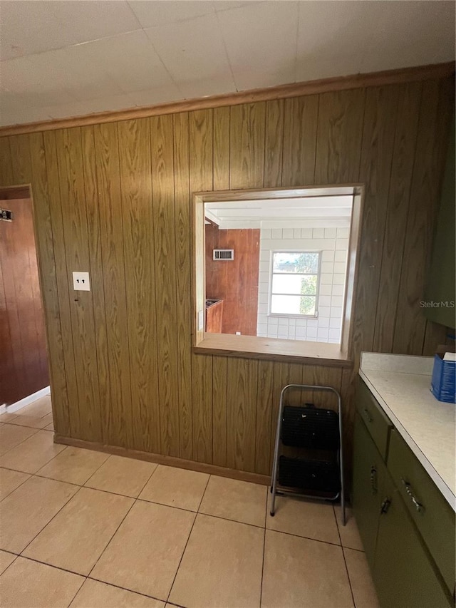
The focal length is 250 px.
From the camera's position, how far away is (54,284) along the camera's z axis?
189cm

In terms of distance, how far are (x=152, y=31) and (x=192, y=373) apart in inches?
69.2

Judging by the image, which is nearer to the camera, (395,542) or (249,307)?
(395,542)

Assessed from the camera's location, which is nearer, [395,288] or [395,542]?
[395,542]

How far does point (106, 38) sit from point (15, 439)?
9.32 feet

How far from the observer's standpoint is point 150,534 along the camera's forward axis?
1.34 meters

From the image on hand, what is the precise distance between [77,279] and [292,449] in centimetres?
193

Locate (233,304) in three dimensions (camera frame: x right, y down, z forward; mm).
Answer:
(106, 14, 4895)

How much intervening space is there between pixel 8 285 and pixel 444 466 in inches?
131

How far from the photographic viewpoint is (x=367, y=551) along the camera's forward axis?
115 centimetres

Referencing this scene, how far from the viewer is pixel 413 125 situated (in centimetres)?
123

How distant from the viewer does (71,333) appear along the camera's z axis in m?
1.92

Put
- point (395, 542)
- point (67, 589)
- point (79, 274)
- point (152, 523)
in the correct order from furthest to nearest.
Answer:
point (79, 274) > point (152, 523) > point (67, 589) > point (395, 542)

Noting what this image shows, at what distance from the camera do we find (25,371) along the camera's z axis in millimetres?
2627

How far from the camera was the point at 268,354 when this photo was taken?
156cm

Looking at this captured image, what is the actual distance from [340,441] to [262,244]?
378 centimetres

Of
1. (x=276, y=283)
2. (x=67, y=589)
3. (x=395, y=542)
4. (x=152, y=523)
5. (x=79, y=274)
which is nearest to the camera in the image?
(x=395, y=542)

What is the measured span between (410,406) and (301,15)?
162 cm

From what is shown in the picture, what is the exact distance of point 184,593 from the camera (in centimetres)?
109

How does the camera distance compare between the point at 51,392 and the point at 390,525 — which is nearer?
the point at 390,525

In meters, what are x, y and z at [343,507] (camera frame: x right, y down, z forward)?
(0.65, 1.16, 1.40)

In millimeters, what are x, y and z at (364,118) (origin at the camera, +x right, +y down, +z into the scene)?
(707, -960, 1274)

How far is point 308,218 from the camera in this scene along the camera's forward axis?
4324 millimetres
